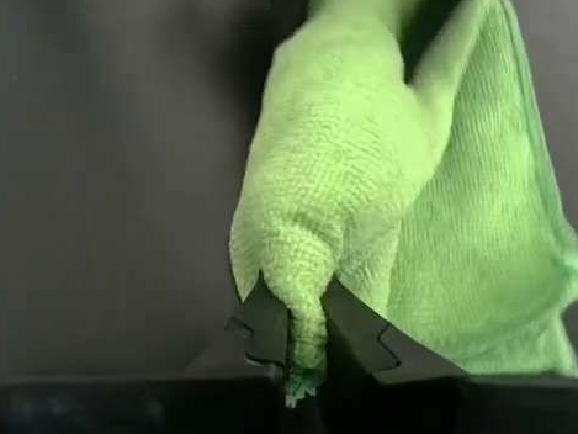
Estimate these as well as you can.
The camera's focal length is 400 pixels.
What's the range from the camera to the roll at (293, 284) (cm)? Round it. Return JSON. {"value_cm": 9}
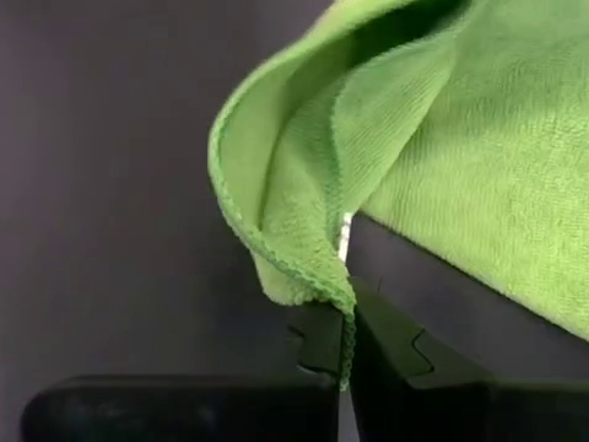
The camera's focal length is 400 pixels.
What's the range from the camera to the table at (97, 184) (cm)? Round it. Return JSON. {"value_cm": 18}
